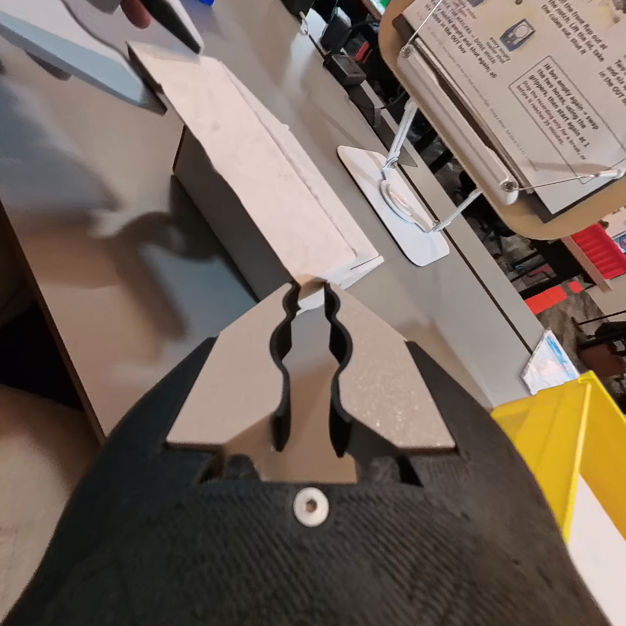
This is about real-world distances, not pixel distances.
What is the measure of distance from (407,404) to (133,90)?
0.629 feet

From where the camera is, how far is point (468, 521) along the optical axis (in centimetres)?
4.9

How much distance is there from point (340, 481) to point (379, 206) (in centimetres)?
36.4

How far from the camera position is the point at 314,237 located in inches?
5.97

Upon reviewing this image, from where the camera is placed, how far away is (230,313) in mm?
208

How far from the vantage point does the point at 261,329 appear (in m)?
0.10

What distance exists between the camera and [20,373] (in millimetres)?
241

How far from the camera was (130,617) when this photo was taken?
0.04 metres

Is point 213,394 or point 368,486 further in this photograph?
point 213,394

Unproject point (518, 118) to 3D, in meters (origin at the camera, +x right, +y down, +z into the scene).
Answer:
(0.213, -0.201, 0.294)

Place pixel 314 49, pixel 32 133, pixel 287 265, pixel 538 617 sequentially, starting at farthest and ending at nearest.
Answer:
pixel 314 49 > pixel 32 133 > pixel 287 265 > pixel 538 617

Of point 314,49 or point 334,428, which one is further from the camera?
point 314,49

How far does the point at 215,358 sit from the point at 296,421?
130mm

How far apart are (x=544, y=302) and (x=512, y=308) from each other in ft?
9.05

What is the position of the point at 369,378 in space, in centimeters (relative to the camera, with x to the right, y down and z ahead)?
(1.6, 1.8, 8.0)

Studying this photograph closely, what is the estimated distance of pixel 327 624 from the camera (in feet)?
0.13

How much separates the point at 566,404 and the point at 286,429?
30.0 centimetres

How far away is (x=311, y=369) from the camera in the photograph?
8.90 inches

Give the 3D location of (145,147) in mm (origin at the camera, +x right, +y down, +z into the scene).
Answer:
(-136, -134, 230)

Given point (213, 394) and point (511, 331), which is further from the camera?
point (511, 331)

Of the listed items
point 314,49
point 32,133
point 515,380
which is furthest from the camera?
point 314,49

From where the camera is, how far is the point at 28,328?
25.0cm

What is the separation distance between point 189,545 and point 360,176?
471mm
